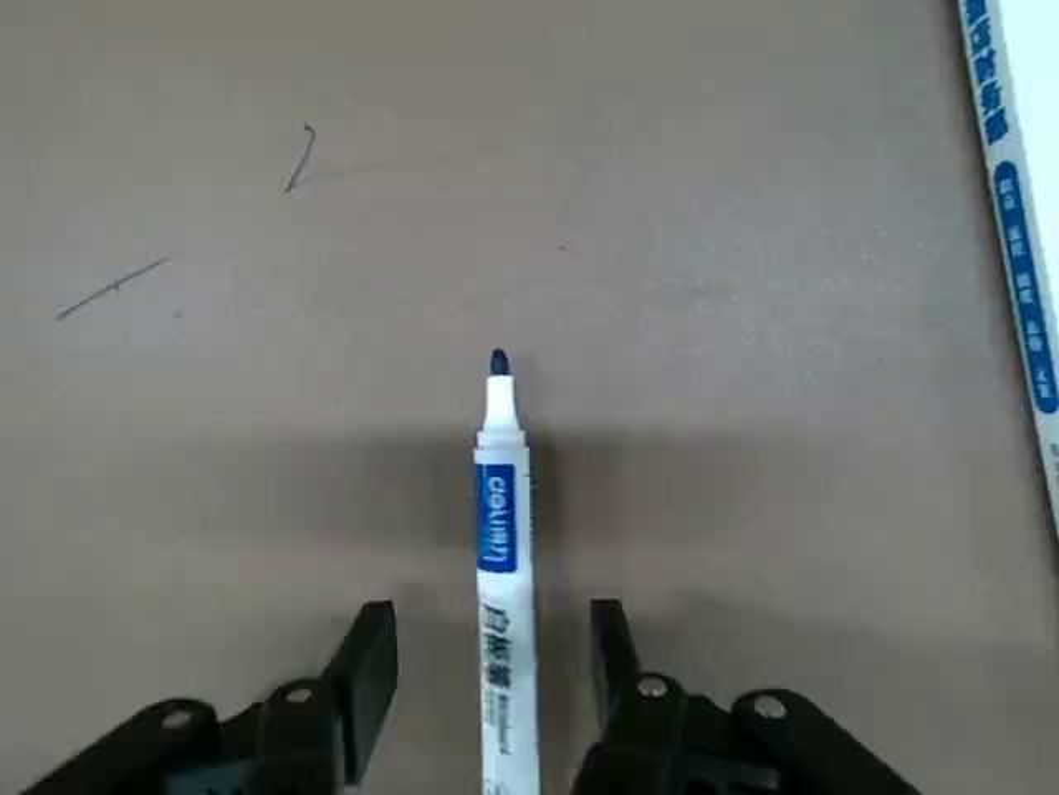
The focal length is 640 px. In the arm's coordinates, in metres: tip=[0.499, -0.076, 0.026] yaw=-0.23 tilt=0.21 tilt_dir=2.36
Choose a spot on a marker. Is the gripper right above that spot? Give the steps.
Marker: at (503, 545)
Going straight down, the gripper lands at: (496, 624)
Error right in the image ≈ 0.002 m
Error up in the image ≈ 0.019 m
Image right, in the arm's axes = (cos(yaw), sin(yaw)) = (cos(-0.23), sin(-0.23)) = (0.974, -0.228)
Image up, in the arm's axes = (-sin(yaw), cos(yaw)) = (0.228, 0.974)
Move = error right * image right + error up * image up = 0.002 * (0.974, -0.228) + 0.019 * (0.228, 0.974) = (0.006, 0.018) m
New position = tip + move = (0.499, -0.076) + (0.006, 0.018) = (0.505, -0.058) m
Length of the move = sqrt(0.006^2 + 0.018^2) = 0.019 m
Lined up (within 0.02 m)? 0.019 < 0.02, so yes
